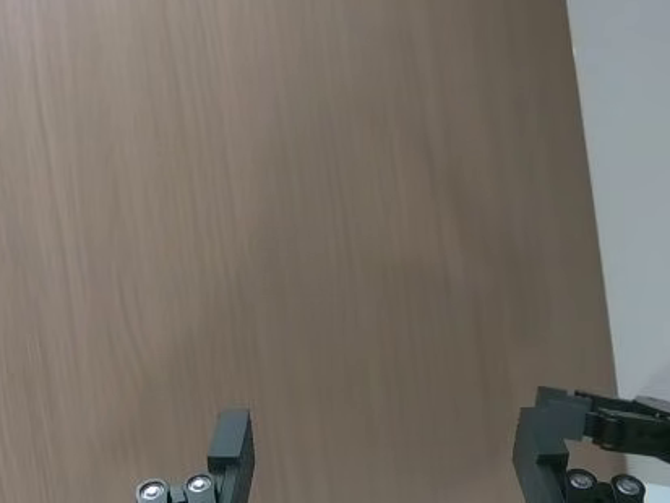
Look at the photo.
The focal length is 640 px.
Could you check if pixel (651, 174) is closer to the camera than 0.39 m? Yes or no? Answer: No.
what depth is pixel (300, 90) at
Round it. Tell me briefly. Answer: Estimated at 0.60 m.
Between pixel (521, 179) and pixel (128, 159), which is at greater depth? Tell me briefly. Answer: Pixel (521, 179), I'd say.
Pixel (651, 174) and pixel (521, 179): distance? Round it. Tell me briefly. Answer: I get 0.19 m.
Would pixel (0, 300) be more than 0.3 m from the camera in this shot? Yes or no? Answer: Yes.
